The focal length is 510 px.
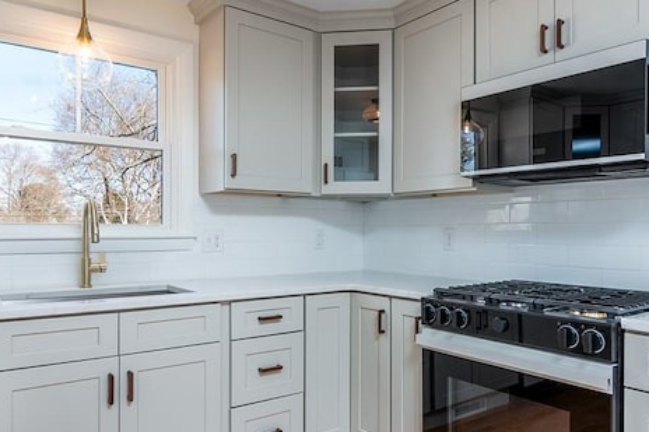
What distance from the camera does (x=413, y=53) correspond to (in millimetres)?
2734

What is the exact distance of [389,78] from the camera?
2.85 m

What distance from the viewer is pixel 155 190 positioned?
2.74 m

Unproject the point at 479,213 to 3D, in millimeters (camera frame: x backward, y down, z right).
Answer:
(-2746, -12, 818)

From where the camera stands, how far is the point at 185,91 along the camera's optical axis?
2.79 m

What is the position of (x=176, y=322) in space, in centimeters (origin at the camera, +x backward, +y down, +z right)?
(-211, 44, -61)

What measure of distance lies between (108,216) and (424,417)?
5.90ft

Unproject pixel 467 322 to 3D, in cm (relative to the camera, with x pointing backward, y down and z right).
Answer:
(-197, 41, 55)

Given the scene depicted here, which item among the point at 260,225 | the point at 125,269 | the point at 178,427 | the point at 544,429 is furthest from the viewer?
the point at 260,225

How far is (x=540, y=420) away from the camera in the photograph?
174cm

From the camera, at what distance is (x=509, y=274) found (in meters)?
2.58

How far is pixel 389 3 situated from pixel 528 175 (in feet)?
4.05

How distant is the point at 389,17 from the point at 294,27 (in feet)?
1.70

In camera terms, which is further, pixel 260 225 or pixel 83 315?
pixel 260 225

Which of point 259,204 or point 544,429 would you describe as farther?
point 259,204

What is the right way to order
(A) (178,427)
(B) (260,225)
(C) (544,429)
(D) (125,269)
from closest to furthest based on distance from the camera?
1. (C) (544,429)
2. (A) (178,427)
3. (D) (125,269)
4. (B) (260,225)

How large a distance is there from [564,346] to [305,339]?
1212 millimetres

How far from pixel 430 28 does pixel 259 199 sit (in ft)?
4.25

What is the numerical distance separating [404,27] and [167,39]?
49.5 inches

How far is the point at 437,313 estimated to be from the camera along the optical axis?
210cm

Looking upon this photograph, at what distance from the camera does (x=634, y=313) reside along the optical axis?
5.34 ft

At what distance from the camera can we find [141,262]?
261 cm

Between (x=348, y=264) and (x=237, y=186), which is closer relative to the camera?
(x=237, y=186)
